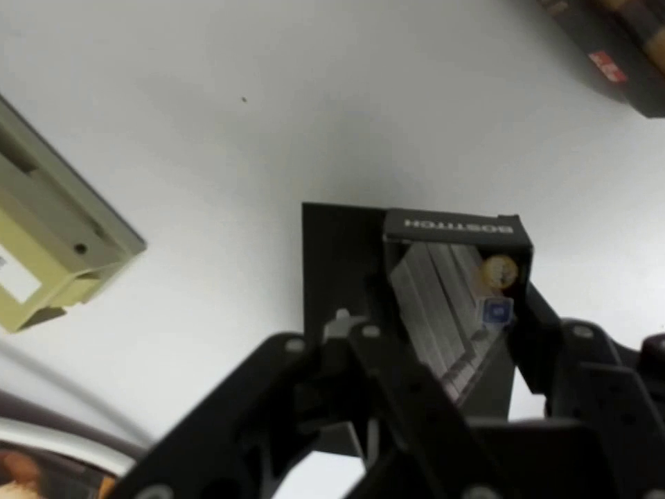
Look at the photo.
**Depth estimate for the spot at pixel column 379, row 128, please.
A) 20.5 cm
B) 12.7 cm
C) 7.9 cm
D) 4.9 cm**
A

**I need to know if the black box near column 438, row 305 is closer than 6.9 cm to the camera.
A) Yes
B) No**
B

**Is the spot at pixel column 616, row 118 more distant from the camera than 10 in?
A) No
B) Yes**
A

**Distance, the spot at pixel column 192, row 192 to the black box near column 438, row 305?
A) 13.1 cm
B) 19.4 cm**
A

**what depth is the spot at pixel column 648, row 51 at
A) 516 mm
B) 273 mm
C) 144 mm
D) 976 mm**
C

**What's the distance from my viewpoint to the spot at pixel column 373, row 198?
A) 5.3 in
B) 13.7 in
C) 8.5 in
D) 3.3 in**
C

